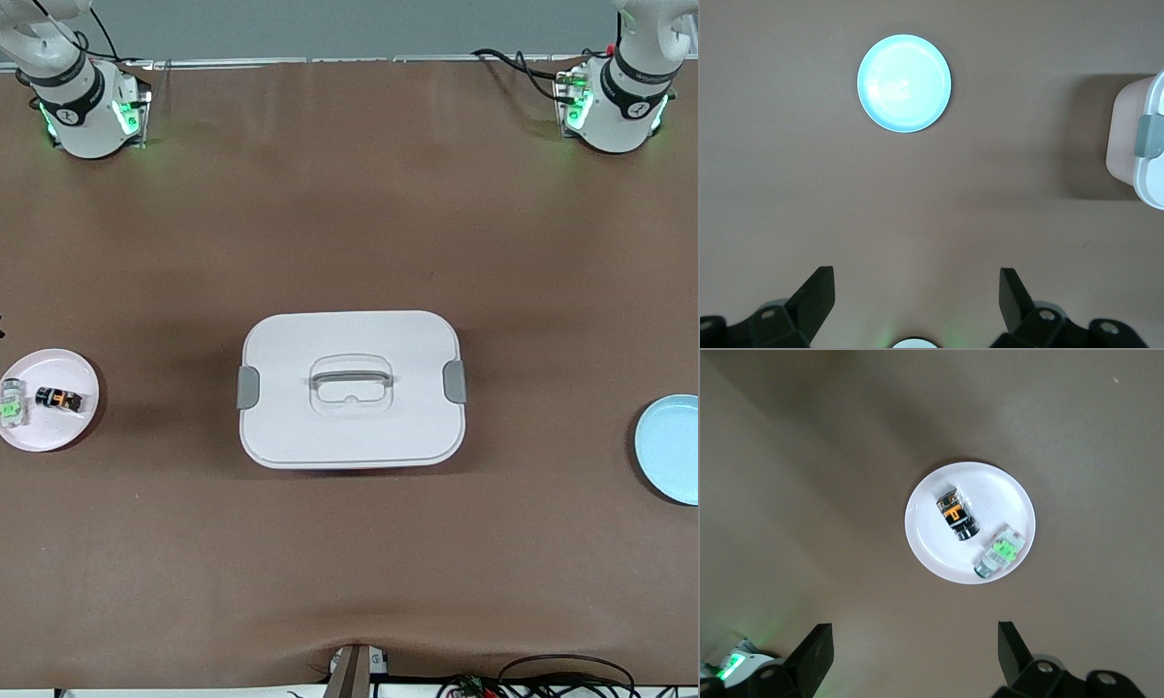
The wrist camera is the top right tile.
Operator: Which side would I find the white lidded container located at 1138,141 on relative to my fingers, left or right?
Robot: Right.
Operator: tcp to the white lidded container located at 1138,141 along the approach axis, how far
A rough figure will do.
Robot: Still 28cm.
